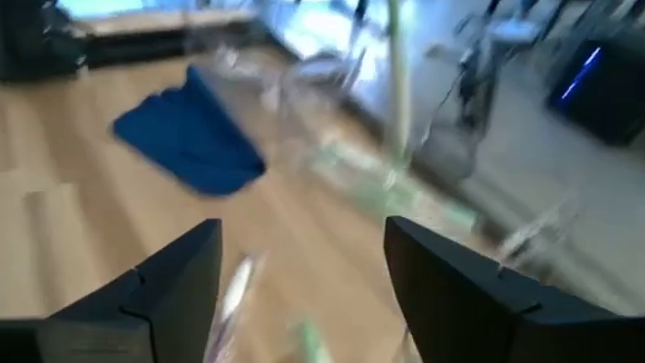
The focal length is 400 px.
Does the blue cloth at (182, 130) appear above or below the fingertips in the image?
In the image, the blue cloth at (182, 130) is above the fingertips.
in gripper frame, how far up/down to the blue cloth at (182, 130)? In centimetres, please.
The up/down offset of the blue cloth at (182, 130) from the tool axis, in the tool frame, is 7.8 cm down.
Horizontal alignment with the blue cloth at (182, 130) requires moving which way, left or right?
Aligning the TCP with the blue cloth at (182, 130) requires a shift to the left.
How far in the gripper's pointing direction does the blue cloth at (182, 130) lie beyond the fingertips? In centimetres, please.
Along the tool axis, the blue cloth at (182, 130) sits beyond the tool tip by 36.9 cm.
